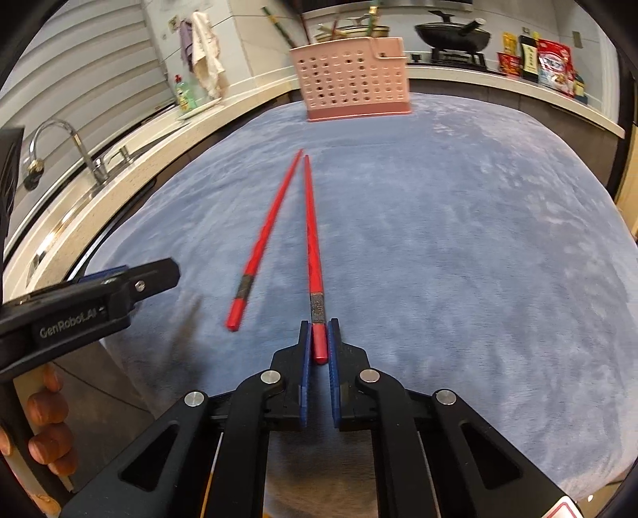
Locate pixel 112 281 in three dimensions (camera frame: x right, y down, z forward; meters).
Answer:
(-0.081, 0.005, 0.071)

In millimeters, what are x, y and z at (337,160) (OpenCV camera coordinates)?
(19, -117, 253)

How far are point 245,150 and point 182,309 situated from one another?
0.29 metres

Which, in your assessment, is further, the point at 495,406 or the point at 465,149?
the point at 465,149

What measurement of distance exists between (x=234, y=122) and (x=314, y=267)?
58.4 centimetres

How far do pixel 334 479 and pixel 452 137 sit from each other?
0.36 m

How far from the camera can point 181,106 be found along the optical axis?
2.703ft

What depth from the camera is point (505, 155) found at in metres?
0.21

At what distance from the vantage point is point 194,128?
0.43 metres

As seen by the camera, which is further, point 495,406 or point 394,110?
point 394,110

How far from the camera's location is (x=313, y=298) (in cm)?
13.9

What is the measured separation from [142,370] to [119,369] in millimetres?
35

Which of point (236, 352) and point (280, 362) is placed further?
point (236, 352)

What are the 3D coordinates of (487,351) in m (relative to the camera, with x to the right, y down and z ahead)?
(0.086, 0.043, 0.100)

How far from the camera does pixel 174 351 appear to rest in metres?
0.14

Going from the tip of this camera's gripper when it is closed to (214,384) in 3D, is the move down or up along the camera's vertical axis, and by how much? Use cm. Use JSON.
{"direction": "down", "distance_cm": 2.9}

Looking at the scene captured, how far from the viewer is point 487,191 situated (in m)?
0.18

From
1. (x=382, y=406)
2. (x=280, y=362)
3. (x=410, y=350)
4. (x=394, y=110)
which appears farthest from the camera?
(x=394, y=110)

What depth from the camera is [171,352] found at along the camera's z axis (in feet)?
0.45

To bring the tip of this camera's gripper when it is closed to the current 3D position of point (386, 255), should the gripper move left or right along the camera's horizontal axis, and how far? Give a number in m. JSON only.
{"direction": "right", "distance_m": 0.042}

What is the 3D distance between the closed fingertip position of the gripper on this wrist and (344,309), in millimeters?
19

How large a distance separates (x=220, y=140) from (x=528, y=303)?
649mm

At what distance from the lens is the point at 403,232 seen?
0.17 m

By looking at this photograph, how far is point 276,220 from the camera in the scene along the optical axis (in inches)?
7.94

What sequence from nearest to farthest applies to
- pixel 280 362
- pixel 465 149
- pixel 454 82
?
pixel 280 362 → pixel 465 149 → pixel 454 82

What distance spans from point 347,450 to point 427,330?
0.07 m

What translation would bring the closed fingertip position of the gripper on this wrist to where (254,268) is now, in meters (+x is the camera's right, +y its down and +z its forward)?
(-0.047, -0.036, 0.038)
